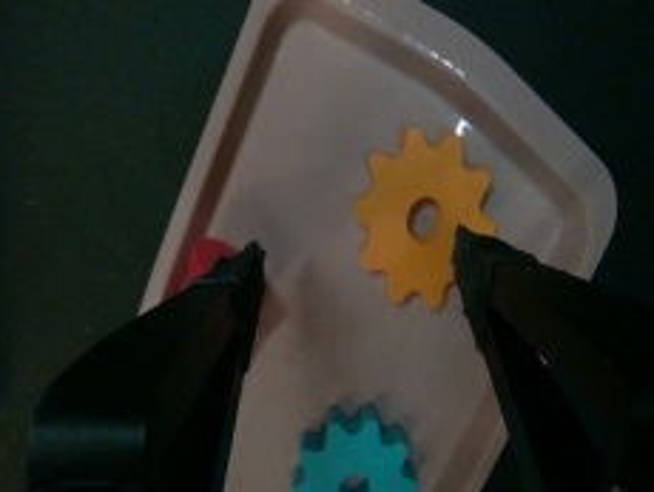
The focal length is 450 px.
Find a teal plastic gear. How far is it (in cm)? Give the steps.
Position in the image: (354, 484)
Opposite edges: (297, 480), (416, 480)
Span in pixels = 416 − 297 = 119 px
Actual span ≈ 5.0 cm
Distance = focal length × actual span ÷ span in pixels = 450 × 5.0 ÷ 119 = 18.9 cm
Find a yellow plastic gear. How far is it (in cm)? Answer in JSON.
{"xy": [422, 177], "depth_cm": 16.0}
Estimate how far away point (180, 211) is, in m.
0.165
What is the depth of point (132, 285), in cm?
17.8
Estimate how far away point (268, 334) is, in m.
0.181
